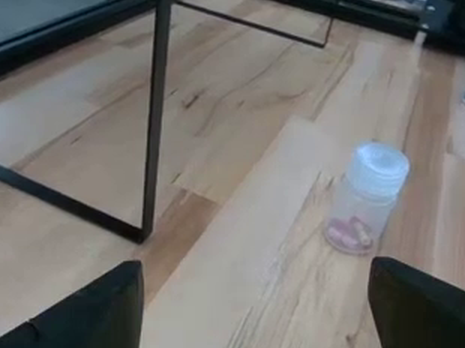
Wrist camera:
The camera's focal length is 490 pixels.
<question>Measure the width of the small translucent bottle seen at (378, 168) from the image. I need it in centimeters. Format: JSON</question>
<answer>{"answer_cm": 3.4}</answer>
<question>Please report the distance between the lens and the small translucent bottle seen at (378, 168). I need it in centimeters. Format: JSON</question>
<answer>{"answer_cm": 26.7}</answer>
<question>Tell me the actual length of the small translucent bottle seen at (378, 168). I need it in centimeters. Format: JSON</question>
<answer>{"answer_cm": 6.8}</answer>
